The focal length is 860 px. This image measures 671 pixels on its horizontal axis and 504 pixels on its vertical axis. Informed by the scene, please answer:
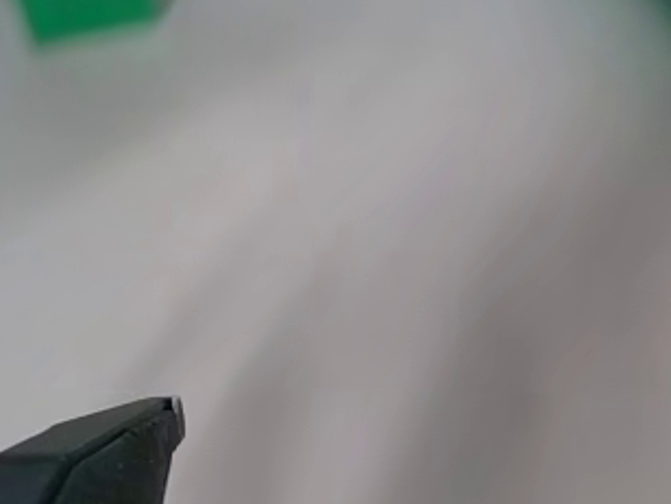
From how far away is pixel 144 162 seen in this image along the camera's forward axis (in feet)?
0.640

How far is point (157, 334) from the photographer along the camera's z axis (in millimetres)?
162

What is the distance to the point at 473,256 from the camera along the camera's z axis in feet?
0.561

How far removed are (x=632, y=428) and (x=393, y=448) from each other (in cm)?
4.1

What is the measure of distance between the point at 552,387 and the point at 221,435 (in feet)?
0.190

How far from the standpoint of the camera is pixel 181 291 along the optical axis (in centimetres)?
16.9

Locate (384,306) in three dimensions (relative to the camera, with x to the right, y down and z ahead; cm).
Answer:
(0.9, 1.0, 16.3)

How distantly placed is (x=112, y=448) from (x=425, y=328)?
0.086 metres

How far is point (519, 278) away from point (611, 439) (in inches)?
1.53

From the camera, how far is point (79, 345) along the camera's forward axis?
0.161 metres

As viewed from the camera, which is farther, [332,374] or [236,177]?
[236,177]

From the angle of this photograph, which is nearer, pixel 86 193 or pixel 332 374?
pixel 332 374

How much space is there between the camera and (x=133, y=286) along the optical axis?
170 millimetres

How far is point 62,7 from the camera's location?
0.721 ft

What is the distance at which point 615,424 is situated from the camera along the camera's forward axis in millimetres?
142

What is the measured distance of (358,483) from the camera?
0.454 ft

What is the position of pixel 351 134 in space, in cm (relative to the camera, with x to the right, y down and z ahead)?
(0.4, -2.6, 19.8)

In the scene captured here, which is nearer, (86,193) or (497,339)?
(497,339)

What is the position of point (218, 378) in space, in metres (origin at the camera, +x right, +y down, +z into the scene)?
(-0.020, 0.022, 0.154)

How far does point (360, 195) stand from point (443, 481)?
0.069 meters

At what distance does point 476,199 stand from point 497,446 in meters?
0.060
